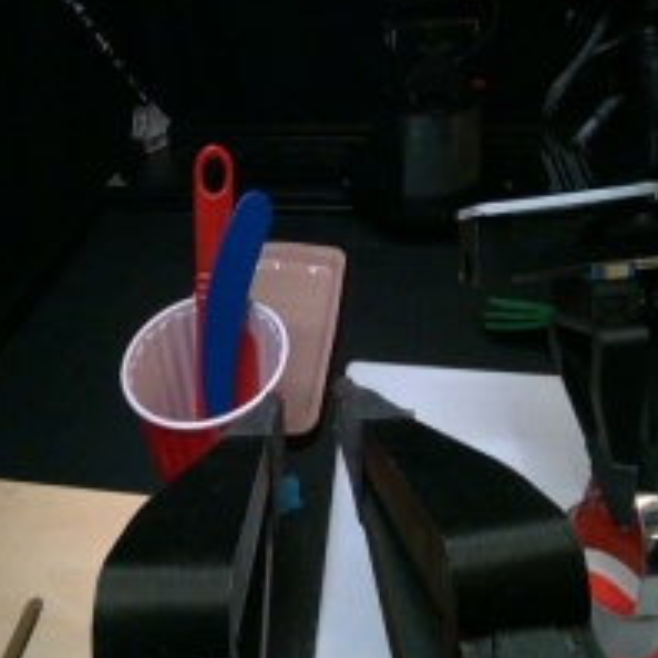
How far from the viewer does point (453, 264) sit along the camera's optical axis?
528 millimetres

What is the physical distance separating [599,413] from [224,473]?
0.605 feet

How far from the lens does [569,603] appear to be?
7.4 cm

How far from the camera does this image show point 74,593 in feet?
0.664

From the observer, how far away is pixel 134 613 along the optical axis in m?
0.069

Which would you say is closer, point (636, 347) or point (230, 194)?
point (636, 347)

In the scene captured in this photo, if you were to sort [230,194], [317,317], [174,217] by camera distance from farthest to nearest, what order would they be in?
1. [174,217]
2. [317,317]
3. [230,194]

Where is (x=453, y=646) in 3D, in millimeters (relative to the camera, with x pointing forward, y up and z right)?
(74, -33, 17)

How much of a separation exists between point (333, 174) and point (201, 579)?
612 mm

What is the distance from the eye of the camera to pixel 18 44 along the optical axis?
0.495m

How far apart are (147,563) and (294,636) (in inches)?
9.64

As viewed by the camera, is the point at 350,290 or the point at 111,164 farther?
the point at 111,164

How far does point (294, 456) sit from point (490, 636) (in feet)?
1.018

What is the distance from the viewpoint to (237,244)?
1.005 ft

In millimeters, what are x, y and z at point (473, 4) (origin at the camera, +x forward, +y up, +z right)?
(565, 263, 156)

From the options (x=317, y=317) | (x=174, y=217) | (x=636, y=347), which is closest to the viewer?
(x=636, y=347)

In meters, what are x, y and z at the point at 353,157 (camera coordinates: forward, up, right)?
(0.647, 0.160, 0.030)

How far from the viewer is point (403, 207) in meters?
0.565

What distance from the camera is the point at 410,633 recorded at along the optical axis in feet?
0.346

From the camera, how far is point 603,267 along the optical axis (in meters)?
0.211

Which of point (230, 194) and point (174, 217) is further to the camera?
point (174, 217)

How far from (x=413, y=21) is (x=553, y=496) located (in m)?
0.406

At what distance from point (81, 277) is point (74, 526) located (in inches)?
15.03
